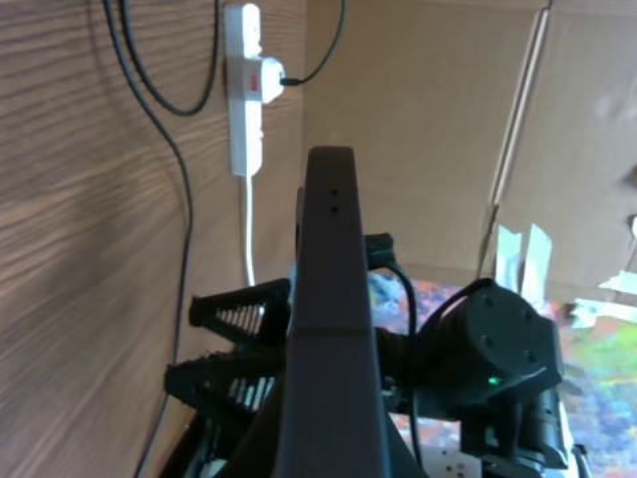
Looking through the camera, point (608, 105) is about 797 mm away.
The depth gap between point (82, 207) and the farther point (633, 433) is 796 mm.
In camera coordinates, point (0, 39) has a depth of 234 mm.
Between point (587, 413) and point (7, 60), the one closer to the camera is point (7, 60).
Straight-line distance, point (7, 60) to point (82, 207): 106 mm.
